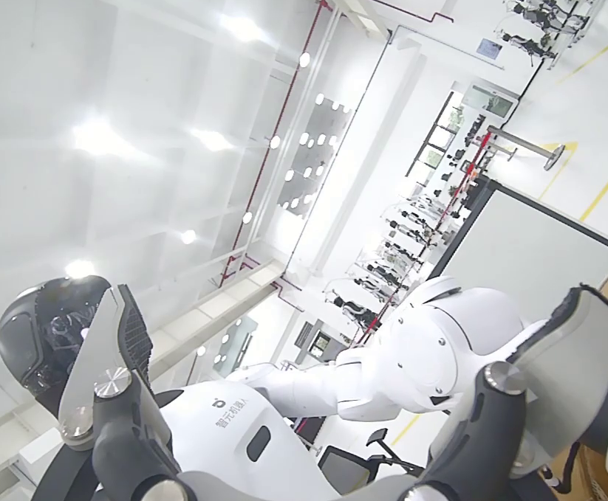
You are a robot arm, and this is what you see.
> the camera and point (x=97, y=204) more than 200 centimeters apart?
Yes.
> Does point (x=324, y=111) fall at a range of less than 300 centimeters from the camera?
No.
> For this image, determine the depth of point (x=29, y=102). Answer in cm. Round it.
271 centimeters.
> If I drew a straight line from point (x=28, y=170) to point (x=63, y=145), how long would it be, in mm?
348 millimeters.
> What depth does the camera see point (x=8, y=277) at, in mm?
3138 millimeters.
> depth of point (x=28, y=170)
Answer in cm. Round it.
293 centimeters.
